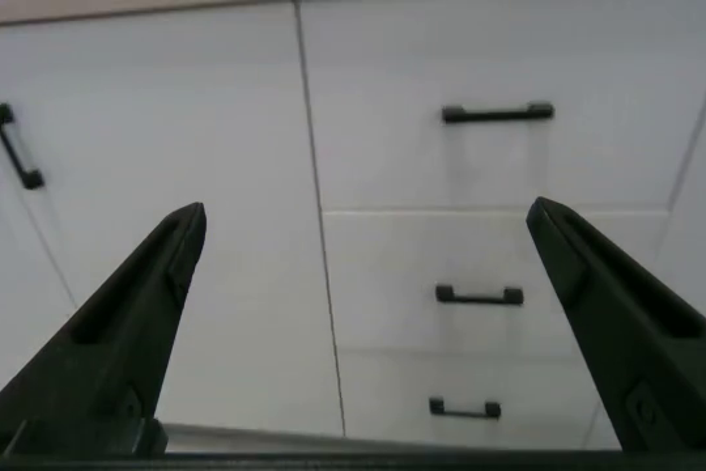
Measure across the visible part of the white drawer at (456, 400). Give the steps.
Physical size ≈ 36.2 cm
Edge pixels: (343, 395), (594, 408)
Size in the image = √((594 - 343)² + (408 - 395)²) = 251 px
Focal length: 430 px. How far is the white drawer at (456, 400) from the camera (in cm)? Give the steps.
Depth = focal length · physical size / size in the image = 430 · 36.2 / 251 = 62.0 cm
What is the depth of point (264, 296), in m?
0.576
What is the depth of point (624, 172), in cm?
43.8
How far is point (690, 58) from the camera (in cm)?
38.1
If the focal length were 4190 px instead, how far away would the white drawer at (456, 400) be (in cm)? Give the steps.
Depth = focal length · physical size / size in the image = 4190 · 36.2 / 251 = 604.3 cm
